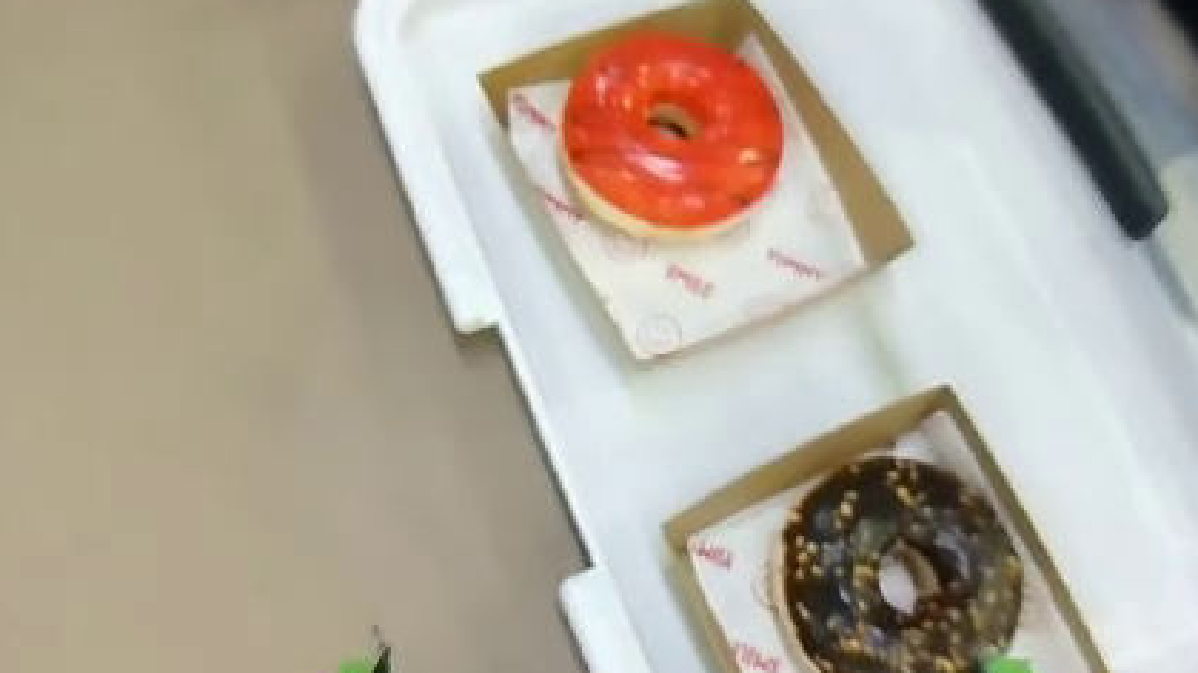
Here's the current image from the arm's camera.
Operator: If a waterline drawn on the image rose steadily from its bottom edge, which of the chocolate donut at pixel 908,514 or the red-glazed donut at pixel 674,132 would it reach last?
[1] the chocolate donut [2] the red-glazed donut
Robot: 2
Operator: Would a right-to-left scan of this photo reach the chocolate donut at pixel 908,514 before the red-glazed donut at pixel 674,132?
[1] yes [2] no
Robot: 1
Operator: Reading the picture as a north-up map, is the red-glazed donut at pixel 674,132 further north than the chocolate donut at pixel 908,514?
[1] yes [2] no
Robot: 1
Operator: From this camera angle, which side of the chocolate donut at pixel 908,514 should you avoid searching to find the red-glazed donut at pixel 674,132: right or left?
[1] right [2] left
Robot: 1
